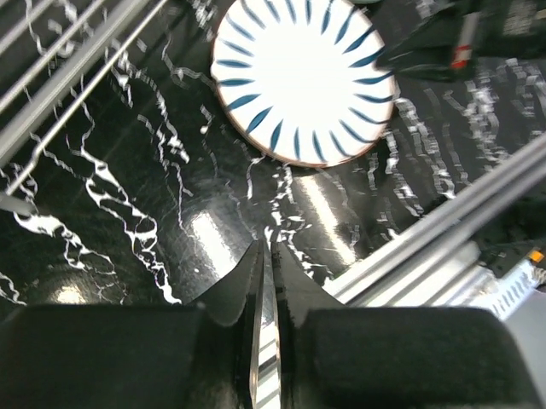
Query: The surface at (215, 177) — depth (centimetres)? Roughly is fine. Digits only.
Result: 32
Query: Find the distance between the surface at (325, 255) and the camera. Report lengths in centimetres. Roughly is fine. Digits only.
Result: 35
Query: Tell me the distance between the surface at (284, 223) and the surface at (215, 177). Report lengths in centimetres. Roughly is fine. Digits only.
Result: 8
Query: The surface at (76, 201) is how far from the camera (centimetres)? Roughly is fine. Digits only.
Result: 27
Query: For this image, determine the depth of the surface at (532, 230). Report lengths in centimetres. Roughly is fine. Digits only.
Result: 43
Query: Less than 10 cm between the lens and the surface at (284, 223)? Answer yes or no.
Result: No.
